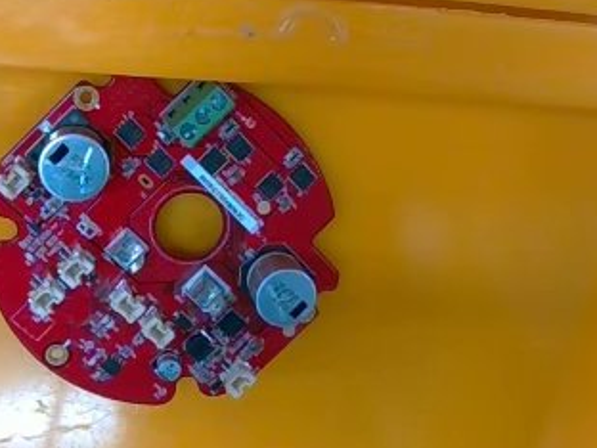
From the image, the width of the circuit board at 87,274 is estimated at 8cm.
